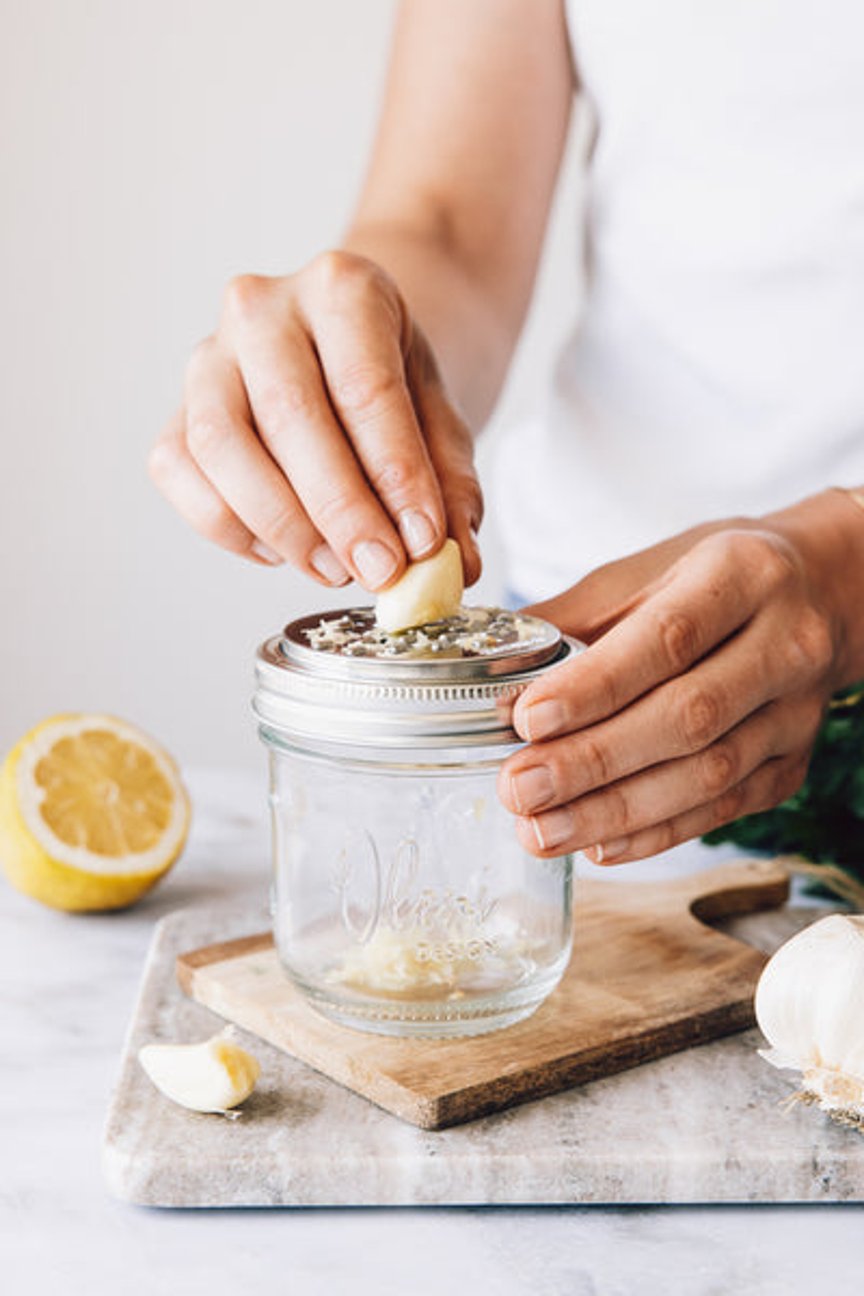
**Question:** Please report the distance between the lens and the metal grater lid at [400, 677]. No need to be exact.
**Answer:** ~0.62 metres

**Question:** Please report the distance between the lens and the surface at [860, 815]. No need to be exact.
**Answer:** ~0.78 metres

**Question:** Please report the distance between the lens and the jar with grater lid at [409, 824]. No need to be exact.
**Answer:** ~0.65 metres

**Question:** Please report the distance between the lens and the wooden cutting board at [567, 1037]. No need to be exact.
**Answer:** ~0.65 metres

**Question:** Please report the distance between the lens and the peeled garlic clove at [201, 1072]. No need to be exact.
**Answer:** ~0.62 metres

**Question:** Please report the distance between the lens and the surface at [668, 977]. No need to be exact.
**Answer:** ~0.70 metres

